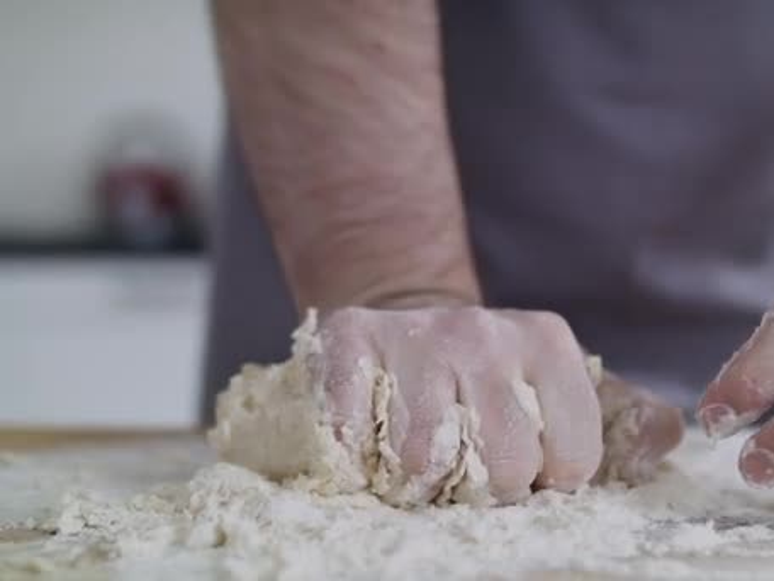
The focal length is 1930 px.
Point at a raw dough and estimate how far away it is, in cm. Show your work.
Position in the image: (369, 461)
Opposite edges: (216, 420), (650, 468)
Span in the image = √((650 - 216)² + (468 - 420)²) = 437 px
Actual span ≈ 14.0 cm
Depth = focal length · actual span / span in the image = 1930 · 14.0 / 437 = 61.8 cm
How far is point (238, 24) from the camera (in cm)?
70.9
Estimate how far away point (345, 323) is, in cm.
61.8
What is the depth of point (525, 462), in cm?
60.7
